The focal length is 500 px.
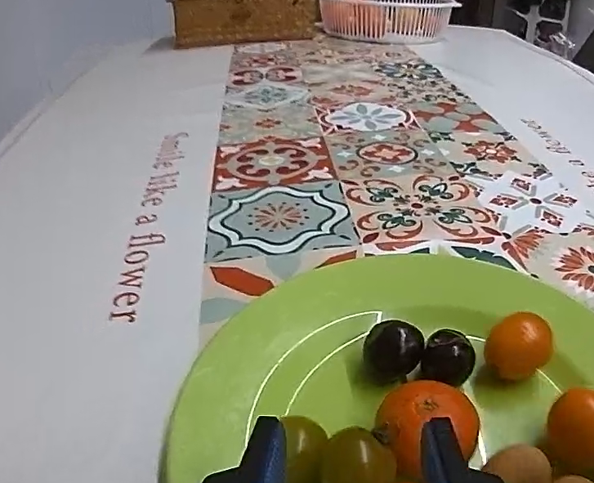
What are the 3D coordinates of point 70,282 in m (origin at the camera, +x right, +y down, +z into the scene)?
(-0.149, 0.023, 0.307)

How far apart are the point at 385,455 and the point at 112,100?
60.8 cm

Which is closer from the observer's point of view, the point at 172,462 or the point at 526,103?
the point at 172,462

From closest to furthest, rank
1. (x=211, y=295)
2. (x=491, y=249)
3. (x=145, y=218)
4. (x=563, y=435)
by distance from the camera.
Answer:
(x=563, y=435), (x=211, y=295), (x=491, y=249), (x=145, y=218)

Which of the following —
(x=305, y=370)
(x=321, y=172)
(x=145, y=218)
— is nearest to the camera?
(x=305, y=370)

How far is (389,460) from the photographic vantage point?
161 mm

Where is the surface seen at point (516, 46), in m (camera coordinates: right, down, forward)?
(0.416, -0.395, 0.869)

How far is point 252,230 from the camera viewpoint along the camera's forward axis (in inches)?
13.39

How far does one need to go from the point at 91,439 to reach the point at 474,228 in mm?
272

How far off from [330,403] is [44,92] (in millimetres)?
1845

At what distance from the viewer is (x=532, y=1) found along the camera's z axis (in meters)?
1.76

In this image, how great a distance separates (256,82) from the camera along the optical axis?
635 millimetres

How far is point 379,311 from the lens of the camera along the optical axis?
249 millimetres

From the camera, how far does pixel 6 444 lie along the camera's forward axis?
0.668 feet

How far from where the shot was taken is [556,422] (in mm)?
172

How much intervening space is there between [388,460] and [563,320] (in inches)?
5.11

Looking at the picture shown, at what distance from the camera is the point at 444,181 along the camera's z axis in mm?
387

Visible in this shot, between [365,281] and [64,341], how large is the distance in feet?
0.57

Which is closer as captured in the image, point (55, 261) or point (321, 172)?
point (55, 261)

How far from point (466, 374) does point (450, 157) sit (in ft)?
0.88

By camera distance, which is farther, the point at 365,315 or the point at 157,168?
the point at 157,168

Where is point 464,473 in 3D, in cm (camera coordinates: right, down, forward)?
(3.3, 4.6, 8.8)

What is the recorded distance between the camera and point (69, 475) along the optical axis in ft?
0.63
